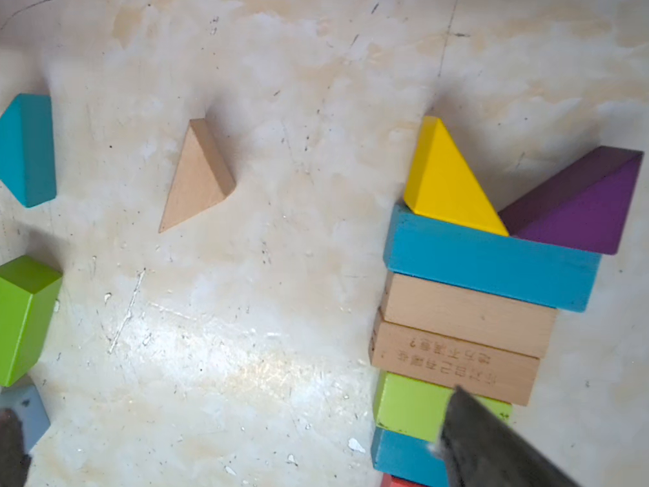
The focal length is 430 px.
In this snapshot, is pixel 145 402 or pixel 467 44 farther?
pixel 145 402

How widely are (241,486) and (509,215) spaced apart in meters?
0.212

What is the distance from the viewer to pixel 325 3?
21.3 cm

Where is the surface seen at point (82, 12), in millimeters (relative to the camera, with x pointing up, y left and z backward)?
(120, 134, -208)

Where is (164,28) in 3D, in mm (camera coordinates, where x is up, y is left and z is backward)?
(109, 86, -213)

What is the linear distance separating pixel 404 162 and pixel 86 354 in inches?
8.62

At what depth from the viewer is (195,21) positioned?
0.212 meters

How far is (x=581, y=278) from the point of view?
23.4 cm

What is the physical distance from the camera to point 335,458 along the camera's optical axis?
277 millimetres

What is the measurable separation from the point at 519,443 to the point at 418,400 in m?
0.163

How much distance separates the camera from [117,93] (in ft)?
0.724

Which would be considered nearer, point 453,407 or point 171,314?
point 453,407

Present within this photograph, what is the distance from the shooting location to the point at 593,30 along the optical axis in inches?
8.69

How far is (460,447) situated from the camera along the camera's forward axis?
0.103m

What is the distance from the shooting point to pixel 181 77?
0.219 meters

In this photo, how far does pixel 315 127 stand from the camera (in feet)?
0.750

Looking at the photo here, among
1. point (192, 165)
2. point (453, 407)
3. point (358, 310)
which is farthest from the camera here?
point (358, 310)

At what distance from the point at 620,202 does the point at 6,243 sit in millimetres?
323

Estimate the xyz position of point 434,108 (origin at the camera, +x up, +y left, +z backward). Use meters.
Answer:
(0.065, -0.053, -0.228)

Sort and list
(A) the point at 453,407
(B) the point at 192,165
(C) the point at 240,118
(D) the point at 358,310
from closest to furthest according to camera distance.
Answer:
(A) the point at 453,407
(B) the point at 192,165
(C) the point at 240,118
(D) the point at 358,310

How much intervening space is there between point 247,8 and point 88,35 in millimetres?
92

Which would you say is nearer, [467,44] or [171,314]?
[467,44]

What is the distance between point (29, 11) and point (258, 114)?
0.145m
